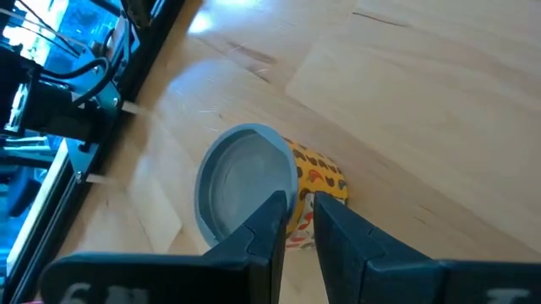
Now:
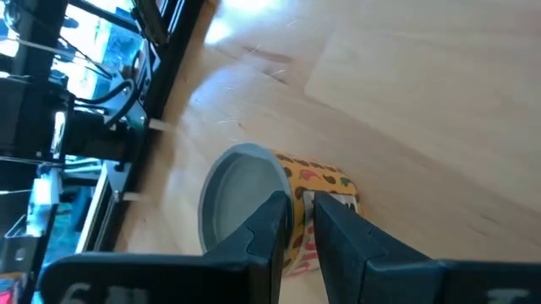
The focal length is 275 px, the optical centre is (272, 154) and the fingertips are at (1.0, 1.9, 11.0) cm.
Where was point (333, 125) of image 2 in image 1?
[312, 125]
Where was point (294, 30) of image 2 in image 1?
[280, 34]
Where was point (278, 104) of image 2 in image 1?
[259, 100]
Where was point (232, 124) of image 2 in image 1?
[212, 115]
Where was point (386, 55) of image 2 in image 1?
[364, 70]
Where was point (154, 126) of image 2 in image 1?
[127, 108]
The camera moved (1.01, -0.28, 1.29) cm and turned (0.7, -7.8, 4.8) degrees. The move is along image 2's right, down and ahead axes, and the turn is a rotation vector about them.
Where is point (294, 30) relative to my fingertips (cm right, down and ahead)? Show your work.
In image 1: (280, 34)
Lens distortion: small
Corrected for the turn = (280, 34) rotated by (-0.7, 7.8, -4.8) degrees = (308, 35)
Shift in x = 308 - 294 = 14 px
Pixels from centre = 308 - 272 = 36 px
Depth = (focal length * move right - pixels from centre * move ahead) / shift = (275 * 1.01 - 36 * 1.29) / 14 = (277.75 - 46.44) / 14 = 231.31 / 14 = 16.5 cm
Right of the camera = (x - centre x) * depth / focal length = (294 - 272) * 16.5 / 275 = 1.3 cm
Down from the camera = (y - centre y) * depth / focal length = (30 - 154) * 16.5 / 275 = -7.4 cm
Offset = (right, down, depth) - fingertips = (1.3, -7.4, 16.5) - (1.0, 1.9, 11.0) = (0.3, -9.3, 5.5) cm
Between the fingers? no
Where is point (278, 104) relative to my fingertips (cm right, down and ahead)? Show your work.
In image 1: (259, 100)
Lens distortion: small
Corrected for the turn = (259, 100) rotated by (-0.7, 7.8, -4.8) degrees = (292, 103)
Shift in x = 292 - 278 = 14 px
Pixels from centre = 292 - 272 = 20 px
Depth = (focal length * move right - pixels from centre * move ahead) / shift = (275 * 1.01 - 20 * 1.29) / 14 = (277.75 - 25.8) / 14 = 251.95 / 14 = 18.0 cm
Right of the camera = (x - centre x) * depth / focal length = (278 - 272) * 18.0 / 275 = 0.4 cm
Down from the camera = (y - centre y) * depth / focal length = (104 - 154) * 18.0 / 275 = -3.3 cm
Offset = (right, down, depth) - fingertips = (0.4, -3.3, 18.0) - (1.0, 1.9, 11.0) = (-0.6, -5.2, 7.0) cm
Between the fingers? no
